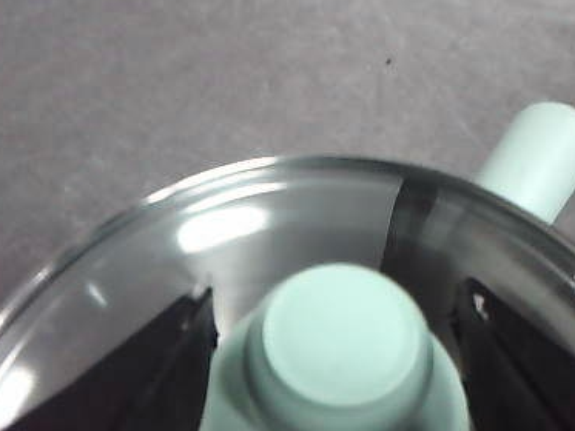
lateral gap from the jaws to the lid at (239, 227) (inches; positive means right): -1.1
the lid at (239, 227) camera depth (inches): 7.7
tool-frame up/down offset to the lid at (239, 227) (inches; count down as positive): 0.9
